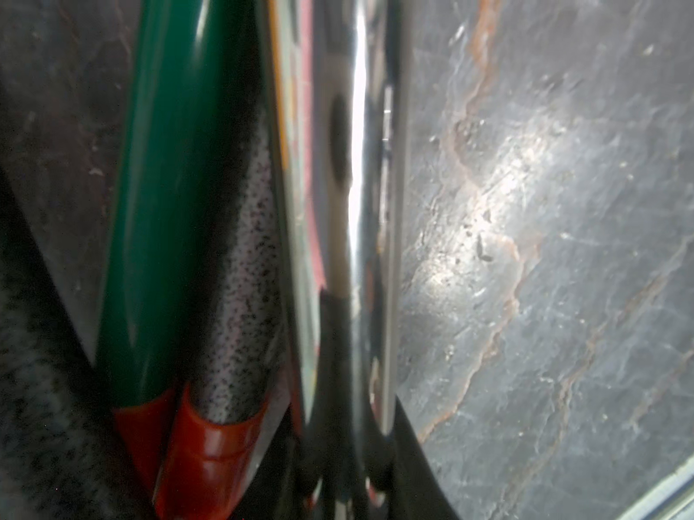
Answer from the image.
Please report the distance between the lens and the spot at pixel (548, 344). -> The camera is 10.0 centimeters from the spot at pixel (548, 344).
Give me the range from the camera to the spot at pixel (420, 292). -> I'd say 9.6 centimeters.
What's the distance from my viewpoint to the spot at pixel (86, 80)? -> That's 8.1 centimeters.
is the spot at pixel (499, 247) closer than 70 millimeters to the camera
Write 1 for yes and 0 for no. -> 0
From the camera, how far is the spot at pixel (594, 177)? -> Roughly 8.6 centimeters.
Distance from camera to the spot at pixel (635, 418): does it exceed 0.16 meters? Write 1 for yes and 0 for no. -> 0
